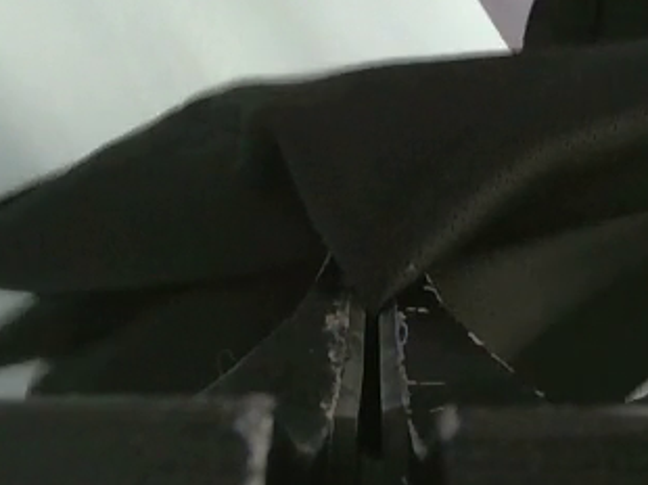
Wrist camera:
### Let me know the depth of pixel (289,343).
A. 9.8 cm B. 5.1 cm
A

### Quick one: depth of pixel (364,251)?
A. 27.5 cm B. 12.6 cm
B

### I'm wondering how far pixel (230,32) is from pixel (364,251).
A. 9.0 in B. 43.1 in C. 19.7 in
C

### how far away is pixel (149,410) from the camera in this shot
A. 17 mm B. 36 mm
B

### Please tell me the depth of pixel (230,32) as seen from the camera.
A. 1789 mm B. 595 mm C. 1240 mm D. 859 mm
B

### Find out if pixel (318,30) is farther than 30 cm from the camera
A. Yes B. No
A

